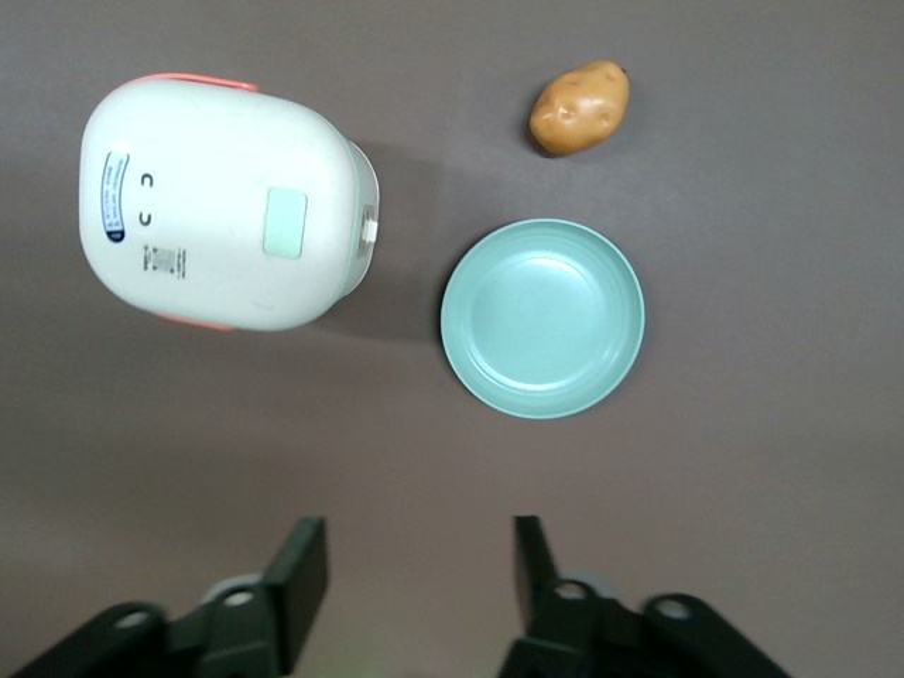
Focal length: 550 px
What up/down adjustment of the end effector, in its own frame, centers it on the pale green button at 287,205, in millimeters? up by 115 mm
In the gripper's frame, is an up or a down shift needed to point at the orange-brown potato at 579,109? up
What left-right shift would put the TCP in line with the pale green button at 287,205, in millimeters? left by 103 mm
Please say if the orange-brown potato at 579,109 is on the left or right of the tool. right
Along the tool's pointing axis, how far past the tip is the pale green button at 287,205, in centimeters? approximately 21.7 cm
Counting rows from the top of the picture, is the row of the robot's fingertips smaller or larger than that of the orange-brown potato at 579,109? larger
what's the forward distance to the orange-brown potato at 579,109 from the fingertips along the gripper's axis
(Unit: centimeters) approximately 33.7 cm
